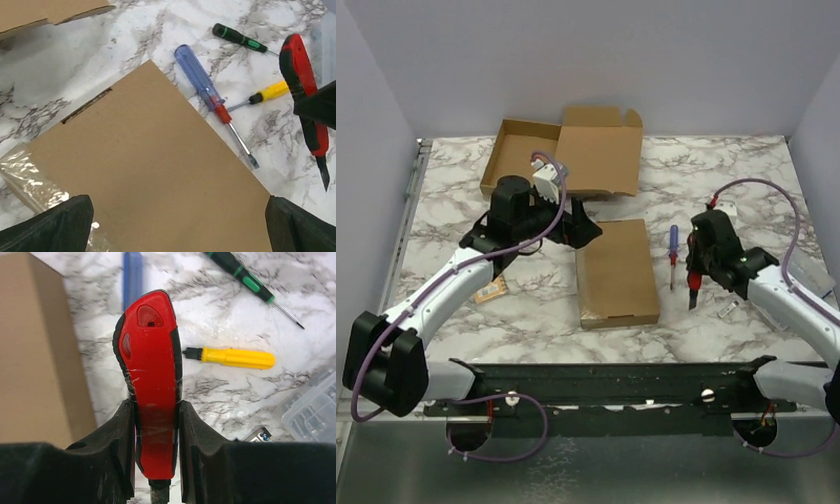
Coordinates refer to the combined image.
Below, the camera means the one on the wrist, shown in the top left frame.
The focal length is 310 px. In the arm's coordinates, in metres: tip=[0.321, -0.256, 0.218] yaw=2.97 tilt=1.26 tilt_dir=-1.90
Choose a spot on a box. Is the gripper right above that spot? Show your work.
Box: pixel (150, 209)
Spot straight below the gripper: (114, 237)
Error right in the image ≈ 0.031 m
Error up in the image ≈ 0.028 m
Image right, in the arm's axes = (cos(yaw), sin(yaw)) = (cos(2.97), sin(2.97)) = (-0.985, 0.171)
Image up, in the arm's axes = (-sin(yaw), cos(yaw)) = (-0.171, -0.985)
Move = error right · image right + error up · image up = 0.031 · (-0.985, 0.171) + 0.028 · (-0.171, -0.985) = (-0.035, -0.022) m
Goal = tip + move = (0.321, -0.256) + (-0.035, -0.022) = (0.286, -0.278) m
Length of the move = √((-0.035)² + (-0.022)²) = 0.041 m
Lined up (within 0.02 m)? 0.041 ≥ 0.02, so no
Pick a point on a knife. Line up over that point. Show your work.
Knife: pixel (306, 88)
Spot straight below the gripper: (114, 237)
Error right in the image ≈ 0.181 m
Error up in the image ≈ 0.162 m
Image right, in the arm's axes = (cos(yaw), sin(yaw)) = (cos(2.97), sin(2.97)) = (-0.985, 0.171)
Image up, in the arm's axes = (-sin(yaw), cos(yaw)) = (-0.171, -0.985)
Move = error right · image right + error up · image up = 0.181 · (-0.985, 0.171) + 0.162 · (-0.171, -0.985) = (-0.206, -0.129) m
Goal = tip + move = (0.321, -0.256) + (-0.206, -0.129) = (0.115, -0.385) m
Length of the move = √((-0.206)² + (-0.129)²) = 0.243 m
Already lined up (within 0.02 m)? 0.243 ≥ 0.02, so no
